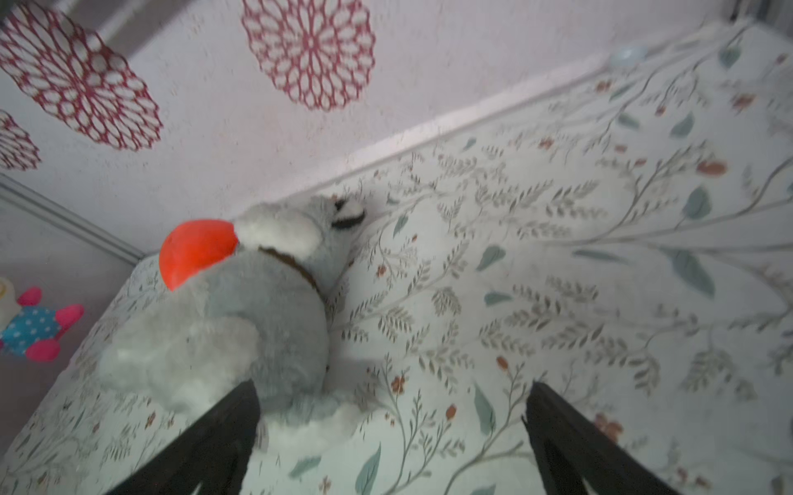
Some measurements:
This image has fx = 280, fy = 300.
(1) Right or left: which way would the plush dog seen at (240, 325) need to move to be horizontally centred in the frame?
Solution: right
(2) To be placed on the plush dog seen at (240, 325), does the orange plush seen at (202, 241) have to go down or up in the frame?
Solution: down
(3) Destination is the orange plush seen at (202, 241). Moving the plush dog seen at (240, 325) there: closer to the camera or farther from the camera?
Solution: farther
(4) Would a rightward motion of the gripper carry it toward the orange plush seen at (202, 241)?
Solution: no
